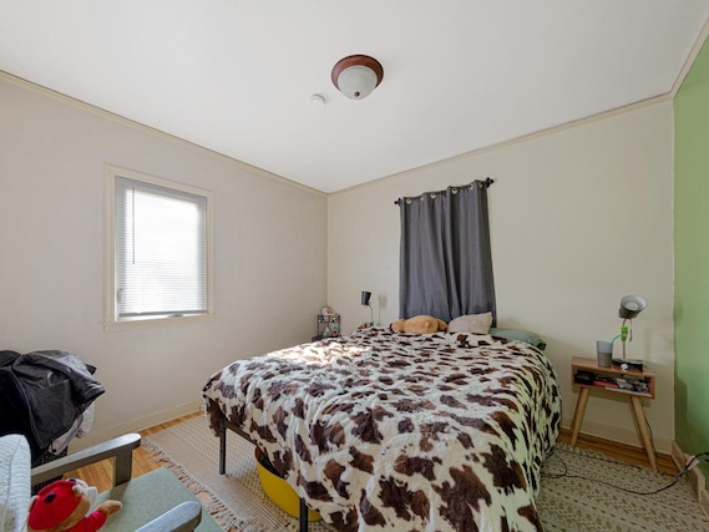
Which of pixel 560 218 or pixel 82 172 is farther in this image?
pixel 560 218

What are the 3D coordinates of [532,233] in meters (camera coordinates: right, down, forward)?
(1.63, -0.30, 2.84)

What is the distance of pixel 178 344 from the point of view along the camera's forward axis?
2695 mm

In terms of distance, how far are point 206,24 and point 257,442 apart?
7.35 feet

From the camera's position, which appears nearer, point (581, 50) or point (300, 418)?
point (300, 418)

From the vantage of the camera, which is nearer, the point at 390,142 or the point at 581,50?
the point at 581,50

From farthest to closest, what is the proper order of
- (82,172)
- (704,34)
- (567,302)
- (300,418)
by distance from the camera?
(567,302), (82,172), (704,34), (300,418)

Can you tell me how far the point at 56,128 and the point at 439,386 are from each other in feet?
10.1

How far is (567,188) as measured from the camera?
2.69m

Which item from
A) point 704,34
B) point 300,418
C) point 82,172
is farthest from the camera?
point 82,172

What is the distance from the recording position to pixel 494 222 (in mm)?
3033

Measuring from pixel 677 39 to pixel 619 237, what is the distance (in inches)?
50.8

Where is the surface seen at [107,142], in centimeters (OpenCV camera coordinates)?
(-197, -98, 229)

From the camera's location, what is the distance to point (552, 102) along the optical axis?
92.2 inches

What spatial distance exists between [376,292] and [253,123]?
7.68 feet

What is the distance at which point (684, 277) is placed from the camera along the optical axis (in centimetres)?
210

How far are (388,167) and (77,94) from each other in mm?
2784

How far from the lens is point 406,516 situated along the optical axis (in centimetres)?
103

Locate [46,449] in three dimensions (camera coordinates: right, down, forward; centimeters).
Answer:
(-167, 99, 155)

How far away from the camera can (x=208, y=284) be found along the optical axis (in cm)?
294

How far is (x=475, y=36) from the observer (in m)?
1.69

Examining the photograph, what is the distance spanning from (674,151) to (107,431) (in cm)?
473

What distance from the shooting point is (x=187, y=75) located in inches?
74.9
